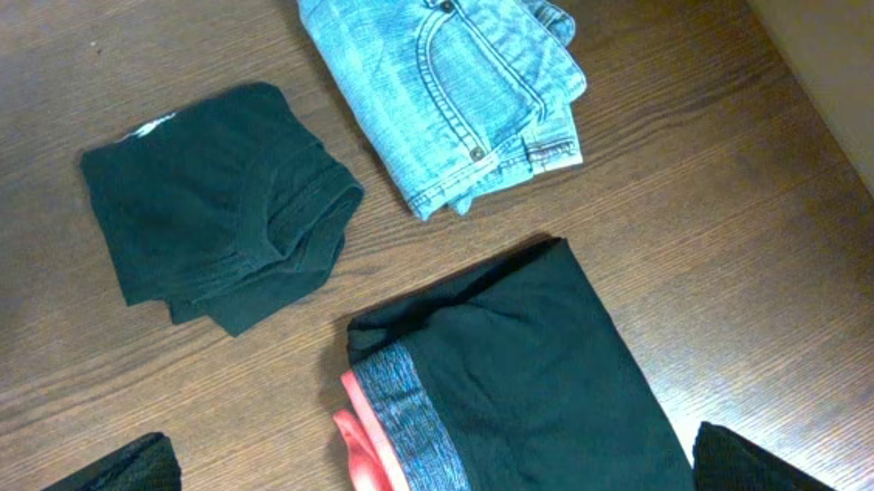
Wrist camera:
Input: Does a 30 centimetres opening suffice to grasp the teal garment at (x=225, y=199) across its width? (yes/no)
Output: yes
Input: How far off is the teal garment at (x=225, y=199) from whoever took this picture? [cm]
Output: about 33.7 centimetres
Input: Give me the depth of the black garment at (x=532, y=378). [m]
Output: about 0.337 metres
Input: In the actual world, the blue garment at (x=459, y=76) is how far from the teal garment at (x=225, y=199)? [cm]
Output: about 18.1 centimetres
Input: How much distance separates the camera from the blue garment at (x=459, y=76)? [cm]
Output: about 35.1 centimetres
